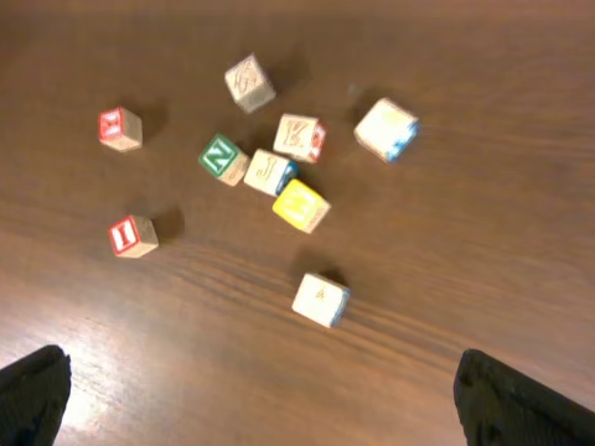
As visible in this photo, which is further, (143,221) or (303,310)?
(143,221)

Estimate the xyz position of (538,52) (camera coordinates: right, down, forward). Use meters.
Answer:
(0.180, -0.128, 0.316)

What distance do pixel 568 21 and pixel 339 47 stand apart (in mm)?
170

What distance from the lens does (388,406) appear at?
12.17 inches

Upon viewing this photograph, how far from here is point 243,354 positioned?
34.6 centimetres

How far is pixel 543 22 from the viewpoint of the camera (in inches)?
12.55

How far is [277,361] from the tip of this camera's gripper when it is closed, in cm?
25.6

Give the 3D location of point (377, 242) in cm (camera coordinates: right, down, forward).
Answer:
(6.3, 1.5, 32.9)

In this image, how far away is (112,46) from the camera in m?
0.44

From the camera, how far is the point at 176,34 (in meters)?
0.42

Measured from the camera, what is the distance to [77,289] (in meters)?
0.41

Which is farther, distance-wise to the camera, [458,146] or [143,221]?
[143,221]

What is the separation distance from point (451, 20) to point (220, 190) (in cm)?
24.3

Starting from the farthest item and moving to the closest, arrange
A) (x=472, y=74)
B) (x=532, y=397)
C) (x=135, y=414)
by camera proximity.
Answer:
1. (x=135, y=414)
2. (x=472, y=74)
3. (x=532, y=397)

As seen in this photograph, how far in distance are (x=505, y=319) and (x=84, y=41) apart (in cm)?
51.6

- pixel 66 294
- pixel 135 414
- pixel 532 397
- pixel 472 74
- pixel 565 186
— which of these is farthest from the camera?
pixel 66 294

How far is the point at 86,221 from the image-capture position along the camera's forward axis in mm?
417

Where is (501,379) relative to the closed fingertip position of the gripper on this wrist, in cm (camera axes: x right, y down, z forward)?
(4.9, -0.4, -1.3)

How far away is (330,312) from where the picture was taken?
0.987ft

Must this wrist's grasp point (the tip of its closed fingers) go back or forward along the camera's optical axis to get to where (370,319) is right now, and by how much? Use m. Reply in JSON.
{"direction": "forward", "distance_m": 0.227}

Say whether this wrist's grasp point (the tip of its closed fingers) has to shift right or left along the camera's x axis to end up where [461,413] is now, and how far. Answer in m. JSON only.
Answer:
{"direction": "right", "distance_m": 0.047}

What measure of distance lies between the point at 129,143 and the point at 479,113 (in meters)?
0.32

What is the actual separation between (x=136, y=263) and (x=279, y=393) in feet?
0.61

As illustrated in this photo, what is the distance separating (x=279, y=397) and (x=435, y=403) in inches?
4.72

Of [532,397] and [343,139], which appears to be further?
[343,139]

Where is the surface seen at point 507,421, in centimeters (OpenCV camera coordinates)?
(4.0, 3.8, 8.0)

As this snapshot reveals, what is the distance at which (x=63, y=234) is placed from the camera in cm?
42.3
